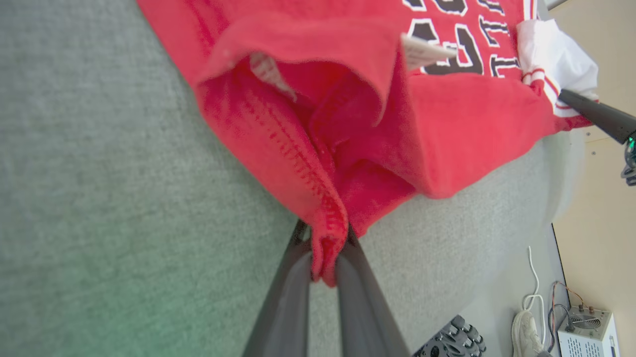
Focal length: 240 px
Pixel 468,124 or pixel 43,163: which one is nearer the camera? pixel 43,163
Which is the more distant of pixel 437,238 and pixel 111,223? pixel 437,238
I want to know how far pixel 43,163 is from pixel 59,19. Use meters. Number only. 0.043
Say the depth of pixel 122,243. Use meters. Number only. 0.073
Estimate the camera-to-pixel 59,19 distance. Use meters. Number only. 0.067
